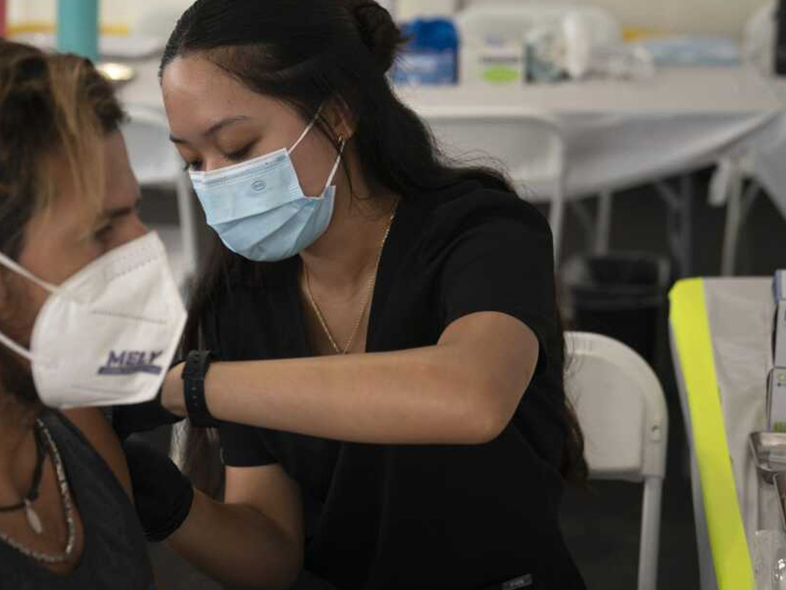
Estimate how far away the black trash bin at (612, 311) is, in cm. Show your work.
Edge pixels: (656, 255), (656, 372)
True span ≈ 26.8 cm
Apparent span = 372 - 255 = 117 px
Focal length ≈ 1500 px
Distance from the camera = focal length * true span / apparent span = 1500 * 26.8 / 117 = 343.6 cm
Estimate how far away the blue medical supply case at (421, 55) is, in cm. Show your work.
Edge pixels: (426, 16), (426, 85)
True span ≈ 15.1 cm
Apparent span = 85 - 16 = 69 px
Distance from the camera = focal length * true span / apparent span = 1500 * 15.1 / 69 = 328.3 cm
